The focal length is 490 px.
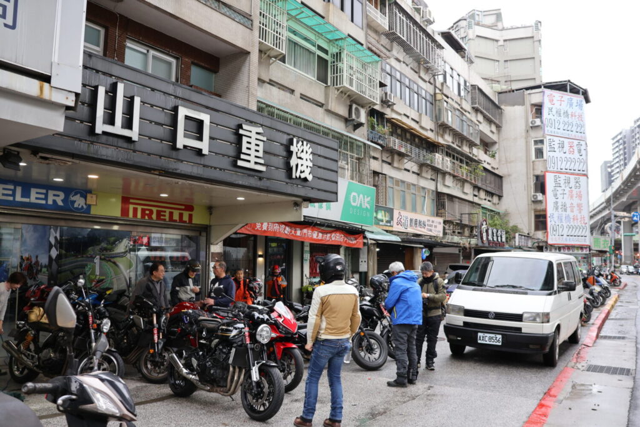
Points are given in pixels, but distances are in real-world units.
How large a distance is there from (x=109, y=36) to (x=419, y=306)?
8112 millimetres

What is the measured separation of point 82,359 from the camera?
6.64 metres

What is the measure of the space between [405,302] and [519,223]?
46.7 m

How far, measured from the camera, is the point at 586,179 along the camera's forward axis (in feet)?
147

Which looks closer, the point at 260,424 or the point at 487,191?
the point at 260,424

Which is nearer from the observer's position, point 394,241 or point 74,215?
point 74,215

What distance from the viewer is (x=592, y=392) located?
725 centimetres

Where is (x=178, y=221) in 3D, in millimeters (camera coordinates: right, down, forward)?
(-3220, 185, 11203)

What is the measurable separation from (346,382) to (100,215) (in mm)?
5736

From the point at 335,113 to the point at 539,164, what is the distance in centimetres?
3798

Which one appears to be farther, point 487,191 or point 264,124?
point 487,191

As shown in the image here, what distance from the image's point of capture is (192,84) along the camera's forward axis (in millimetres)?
12117

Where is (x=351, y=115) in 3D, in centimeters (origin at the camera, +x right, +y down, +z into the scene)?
(131, -406, 2052)

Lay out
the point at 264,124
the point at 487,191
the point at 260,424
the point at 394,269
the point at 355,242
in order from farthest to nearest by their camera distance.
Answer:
the point at 487,191 → the point at 355,242 → the point at 264,124 → the point at 394,269 → the point at 260,424

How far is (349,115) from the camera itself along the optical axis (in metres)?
20.5

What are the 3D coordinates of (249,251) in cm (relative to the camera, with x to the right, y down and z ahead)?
(-222, 119, 1539)

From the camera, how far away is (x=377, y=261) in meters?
25.2

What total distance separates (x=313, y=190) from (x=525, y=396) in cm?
566

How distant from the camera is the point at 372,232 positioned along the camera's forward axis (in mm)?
20656

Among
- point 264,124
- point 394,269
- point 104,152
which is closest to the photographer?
point 104,152

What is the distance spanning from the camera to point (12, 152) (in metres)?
6.09

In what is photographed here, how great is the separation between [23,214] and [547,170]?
44.5 m

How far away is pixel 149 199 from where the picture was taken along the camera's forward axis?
34.9 feet
